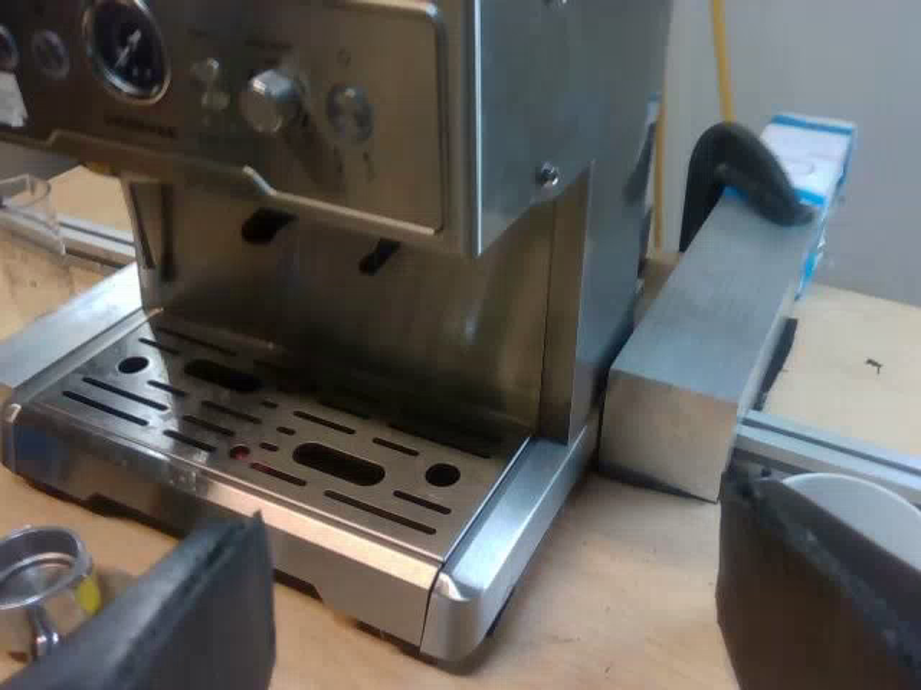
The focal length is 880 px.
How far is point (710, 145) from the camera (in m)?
0.761
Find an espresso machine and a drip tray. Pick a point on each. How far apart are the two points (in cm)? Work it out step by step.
Espresso machine: at (356, 344), depth: about 54.1 cm
Drip tray: at (183, 391), depth: about 53.4 cm
Offset across the image: about 10.7 cm
Depth offset = 54.1 - 53.4 = 0.7 cm
Straight-line distance = sqrt(offset across the image^2 + depth offset^2) = sqrt(10.7^2 + 0.7^2) = 10.7 cm
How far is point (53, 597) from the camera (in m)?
0.426
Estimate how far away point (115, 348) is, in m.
0.571
